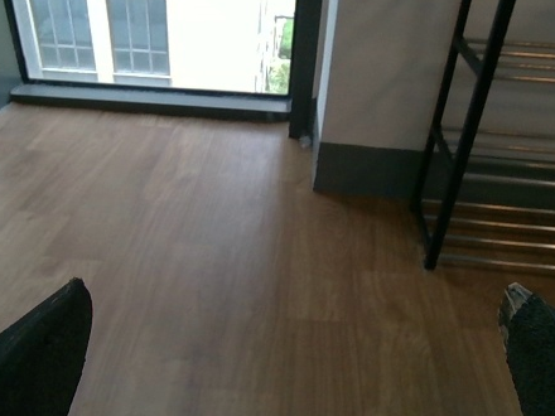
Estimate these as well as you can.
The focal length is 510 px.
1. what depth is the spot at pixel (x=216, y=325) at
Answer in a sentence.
It's roughly 73.6 centimetres from the lens.
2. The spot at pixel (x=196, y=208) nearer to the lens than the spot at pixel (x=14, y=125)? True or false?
true
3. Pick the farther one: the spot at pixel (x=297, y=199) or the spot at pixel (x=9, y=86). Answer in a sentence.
It's the spot at pixel (x=9, y=86).
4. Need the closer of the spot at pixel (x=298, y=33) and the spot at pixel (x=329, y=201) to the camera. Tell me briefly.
Closer: the spot at pixel (x=329, y=201)
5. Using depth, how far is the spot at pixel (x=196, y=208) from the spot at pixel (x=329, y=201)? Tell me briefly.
Close to 26.8 centimetres.
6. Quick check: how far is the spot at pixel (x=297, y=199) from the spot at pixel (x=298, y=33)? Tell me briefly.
45.4 centimetres
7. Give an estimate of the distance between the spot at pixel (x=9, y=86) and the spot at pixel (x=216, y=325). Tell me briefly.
112.3 centimetres
